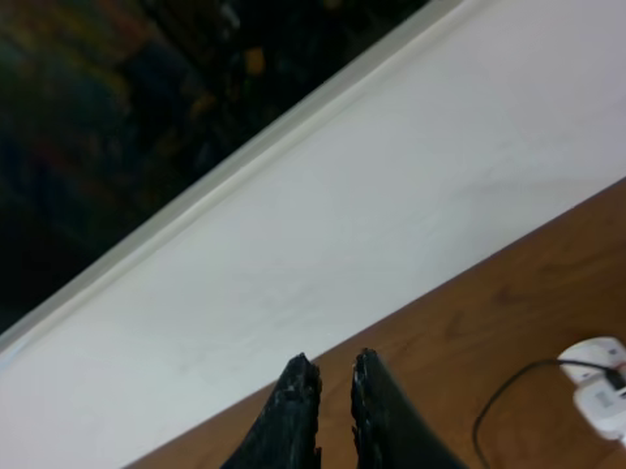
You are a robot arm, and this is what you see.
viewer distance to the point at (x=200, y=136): 176 cm
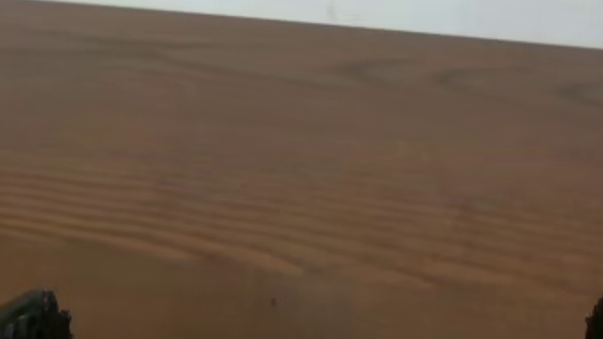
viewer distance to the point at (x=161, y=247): 34 cm
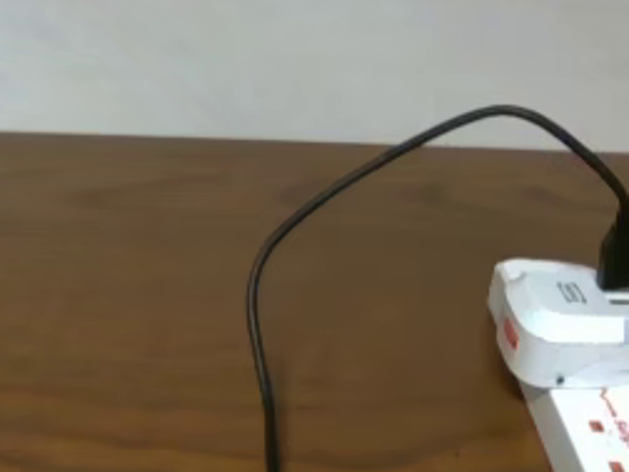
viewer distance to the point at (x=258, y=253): 46 cm
